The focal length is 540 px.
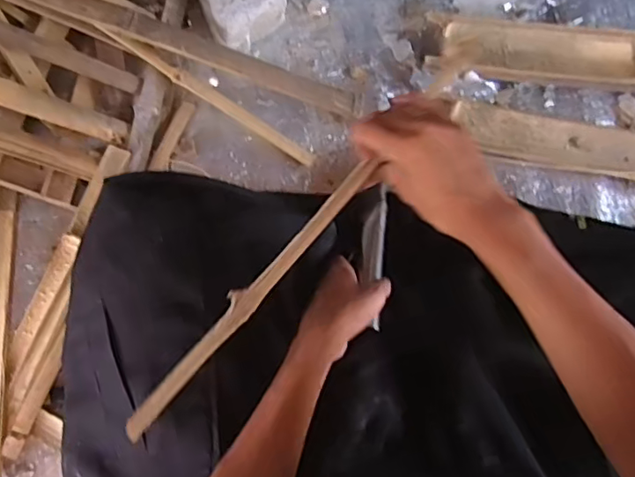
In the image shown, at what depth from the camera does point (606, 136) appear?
81.3cm

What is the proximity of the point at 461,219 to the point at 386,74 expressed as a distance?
42.5 centimetres

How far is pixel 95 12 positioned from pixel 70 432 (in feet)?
1.680

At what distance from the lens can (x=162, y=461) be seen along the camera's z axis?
503mm

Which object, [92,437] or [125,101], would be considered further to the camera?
[125,101]

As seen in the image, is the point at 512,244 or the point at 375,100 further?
the point at 375,100

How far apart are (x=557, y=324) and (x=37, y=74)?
657mm

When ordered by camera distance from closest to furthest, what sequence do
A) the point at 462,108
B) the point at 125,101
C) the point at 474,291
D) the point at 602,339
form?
the point at 602,339 → the point at 474,291 → the point at 125,101 → the point at 462,108

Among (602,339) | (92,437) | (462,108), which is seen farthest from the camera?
(462,108)

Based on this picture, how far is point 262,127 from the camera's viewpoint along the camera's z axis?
2.518ft

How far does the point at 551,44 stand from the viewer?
848 millimetres

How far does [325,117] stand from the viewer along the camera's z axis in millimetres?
809

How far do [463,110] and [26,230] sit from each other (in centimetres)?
64.5

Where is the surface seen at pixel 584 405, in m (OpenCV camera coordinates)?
(0.199, 0.125, 0.460)

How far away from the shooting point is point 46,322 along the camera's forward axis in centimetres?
64.6

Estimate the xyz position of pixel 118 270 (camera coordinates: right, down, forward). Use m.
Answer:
(-0.194, 0.031, 0.509)

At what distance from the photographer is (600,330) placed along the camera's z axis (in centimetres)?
44.9

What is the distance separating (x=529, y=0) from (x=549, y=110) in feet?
0.616

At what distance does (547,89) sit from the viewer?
0.852 meters

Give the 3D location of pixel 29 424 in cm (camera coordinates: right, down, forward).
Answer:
(-34.5, 22.3, 62.2)

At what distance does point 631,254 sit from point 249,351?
427mm

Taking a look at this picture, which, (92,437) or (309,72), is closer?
(92,437)

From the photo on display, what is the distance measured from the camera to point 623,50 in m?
0.848
